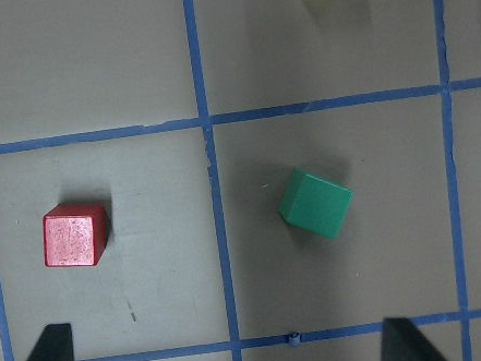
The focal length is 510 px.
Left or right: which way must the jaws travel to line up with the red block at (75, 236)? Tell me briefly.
left
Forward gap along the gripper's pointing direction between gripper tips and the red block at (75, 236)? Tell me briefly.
30.8 cm.
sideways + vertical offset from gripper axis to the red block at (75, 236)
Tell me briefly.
You'd move 11.6 cm left and 5.8 cm down.
